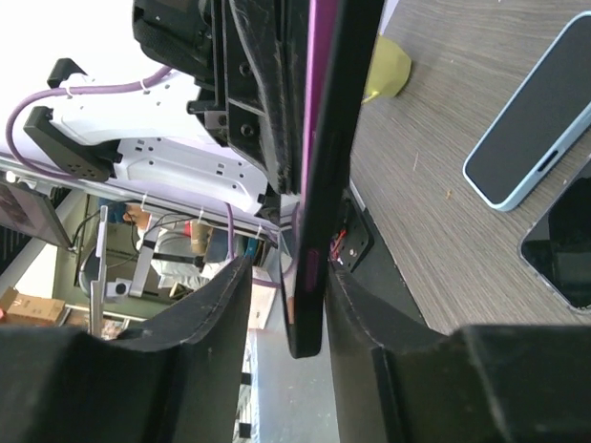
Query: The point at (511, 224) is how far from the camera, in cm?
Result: approximately 30.2 cm
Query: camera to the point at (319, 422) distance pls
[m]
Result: approximately 0.505 m
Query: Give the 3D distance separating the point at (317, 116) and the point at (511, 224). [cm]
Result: approximately 26.5 cm
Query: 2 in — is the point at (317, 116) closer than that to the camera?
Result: no
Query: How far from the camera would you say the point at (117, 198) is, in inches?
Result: approximately 32.4 in
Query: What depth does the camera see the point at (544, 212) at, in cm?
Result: approximately 26.8 cm
